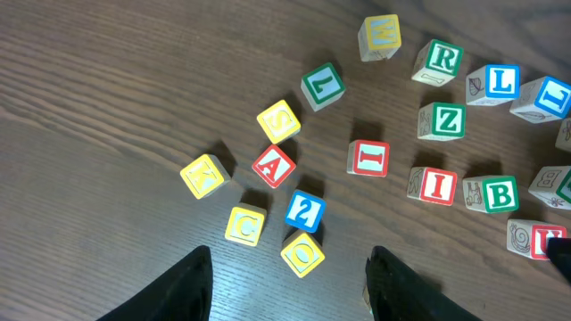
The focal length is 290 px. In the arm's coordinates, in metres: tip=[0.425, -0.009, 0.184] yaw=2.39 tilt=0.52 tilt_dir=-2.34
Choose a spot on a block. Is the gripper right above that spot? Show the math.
Block: at (542, 105)
Going straight down, the gripper lands at: (283, 206)
Error right in the picture ≈ 0.229 m
Error up in the picture ≈ 0.095 m
Picture right, in the arm's axes = (cos(yaw), sin(yaw)) = (cos(2.39), sin(2.39)) = (-0.731, 0.683)
Picture up, in the arm's axes = (-sin(yaw), cos(yaw)) = (-0.683, -0.731)
Move = error right * picture right + error up * picture up = 0.229 * (-0.731, 0.683) + 0.095 * (-0.683, -0.731) = (-0.232, 0.087) m
New position = tip + move = (0.425, -0.009) + (-0.232, 0.087) = (0.193, 0.078) m
Length of the move = sqrt((-0.232)^2 + 0.087^2) = 0.248 m
Lined up (within 0.02 m)? 0.248 >= 0.02, so no
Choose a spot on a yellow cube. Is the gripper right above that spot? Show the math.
Yellow cube: at (278, 120)
Going straight down, the gripper lands at: (283, 206)
Error right in the picture ≈ -0.005 m
Error up in the picture ≈ 0.079 m
Picture right, in the arm's axes = (cos(yaw), sin(yaw)) = (cos(2.39), sin(2.39)) = (-0.731, 0.683)
Picture up, in the arm's axes = (-sin(yaw), cos(yaw)) = (-0.683, -0.731)
Move = error right * picture right + error up * picture up = -0.005 * (-0.731, 0.683) + 0.079 * (-0.683, -0.731) = (-0.050, -0.061) m
New position = tip + move = (0.425, -0.009) + (-0.050, -0.061) = (0.375, -0.070) m
Length of the move = sqrt((-0.050)^2 + (-0.061)^2) = 0.079 m
Lined up (within 0.02 m)? 0.079 >= 0.02, so no
